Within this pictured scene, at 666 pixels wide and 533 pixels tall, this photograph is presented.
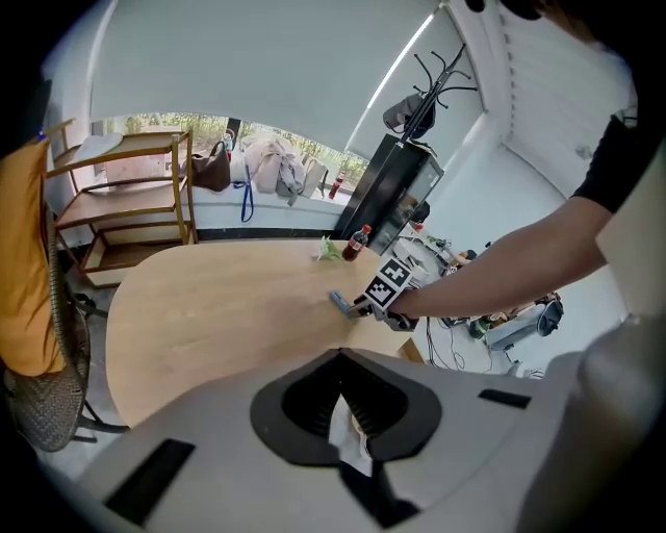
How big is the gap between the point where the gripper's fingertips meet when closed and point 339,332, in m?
0.32

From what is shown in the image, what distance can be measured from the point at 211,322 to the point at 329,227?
4.245ft

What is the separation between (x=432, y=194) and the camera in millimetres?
2115

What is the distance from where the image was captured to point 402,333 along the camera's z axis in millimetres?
499

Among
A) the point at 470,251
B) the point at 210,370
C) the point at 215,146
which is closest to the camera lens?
the point at 210,370

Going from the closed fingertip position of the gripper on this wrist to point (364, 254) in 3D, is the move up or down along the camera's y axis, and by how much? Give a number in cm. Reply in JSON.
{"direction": "up", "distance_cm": 12.1}

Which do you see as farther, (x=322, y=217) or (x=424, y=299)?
(x=322, y=217)

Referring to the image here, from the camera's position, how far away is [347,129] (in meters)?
0.97

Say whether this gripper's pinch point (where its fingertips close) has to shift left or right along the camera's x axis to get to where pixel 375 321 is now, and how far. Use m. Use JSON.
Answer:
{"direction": "right", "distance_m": 0.120}

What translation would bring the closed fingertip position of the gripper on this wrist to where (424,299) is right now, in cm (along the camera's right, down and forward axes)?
(16.8, 0.7, 17.5)

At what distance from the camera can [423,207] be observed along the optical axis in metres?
2.01

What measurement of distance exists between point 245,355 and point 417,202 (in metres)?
1.40

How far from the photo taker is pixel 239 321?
30.9cm

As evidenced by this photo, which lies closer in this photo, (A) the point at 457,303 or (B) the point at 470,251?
(A) the point at 457,303

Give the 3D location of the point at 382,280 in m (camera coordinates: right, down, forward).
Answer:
(0.092, 0.023, 0.300)

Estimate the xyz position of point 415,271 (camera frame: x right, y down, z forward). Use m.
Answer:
(0.953, 0.029, 1.747)

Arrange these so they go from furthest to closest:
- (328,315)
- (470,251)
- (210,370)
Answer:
(470,251)
(328,315)
(210,370)

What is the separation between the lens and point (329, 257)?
59.4 centimetres

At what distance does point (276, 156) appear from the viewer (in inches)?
29.89

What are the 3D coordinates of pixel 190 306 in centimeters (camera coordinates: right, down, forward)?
(-31.9, 8.4, 27.0)

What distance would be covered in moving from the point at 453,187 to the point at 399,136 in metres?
1.66

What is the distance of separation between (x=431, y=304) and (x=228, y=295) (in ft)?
1.46

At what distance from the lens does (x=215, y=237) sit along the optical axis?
929 millimetres

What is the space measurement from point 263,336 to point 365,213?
998 millimetres

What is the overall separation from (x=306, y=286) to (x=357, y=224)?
79.3cm

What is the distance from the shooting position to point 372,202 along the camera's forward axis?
1.00 meters

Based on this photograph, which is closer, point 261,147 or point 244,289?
point 244,289
